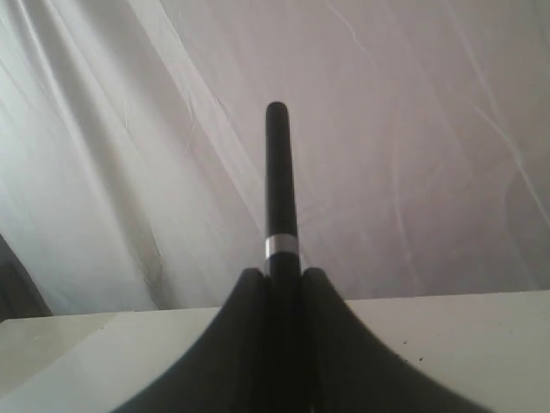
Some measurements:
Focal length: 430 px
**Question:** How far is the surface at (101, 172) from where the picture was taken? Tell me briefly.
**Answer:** Its depth is about 36.7 inches.

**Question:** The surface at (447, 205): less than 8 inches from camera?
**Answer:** no

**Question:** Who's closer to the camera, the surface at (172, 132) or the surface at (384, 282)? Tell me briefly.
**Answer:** The surface at (384, 282) is in front.

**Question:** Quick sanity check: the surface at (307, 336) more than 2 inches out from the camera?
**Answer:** yes

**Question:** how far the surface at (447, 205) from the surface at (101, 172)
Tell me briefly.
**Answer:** roughly 29.3 inches

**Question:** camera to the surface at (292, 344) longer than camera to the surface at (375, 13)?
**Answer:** no

